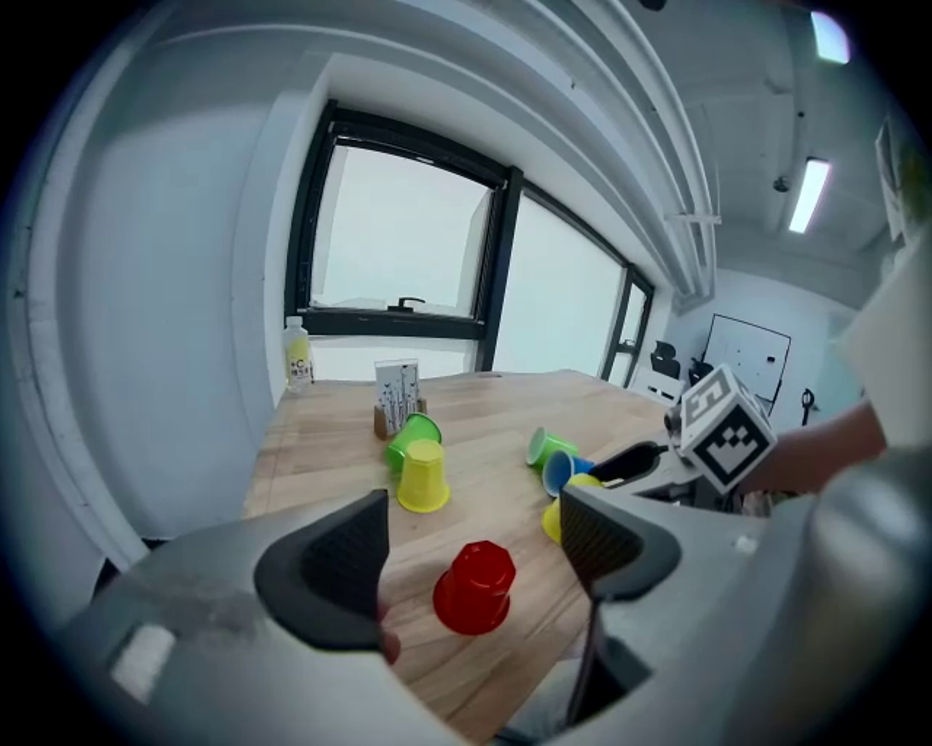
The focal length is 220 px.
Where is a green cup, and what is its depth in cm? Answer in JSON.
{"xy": [418, 426], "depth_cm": 34.5}
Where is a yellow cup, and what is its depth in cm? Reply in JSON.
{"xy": [423, 488], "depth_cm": 25.3}
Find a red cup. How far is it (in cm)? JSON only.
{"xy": [481, 568], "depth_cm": 13.5}
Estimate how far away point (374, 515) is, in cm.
6.9
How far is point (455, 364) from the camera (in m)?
1.173
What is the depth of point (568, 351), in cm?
167.5
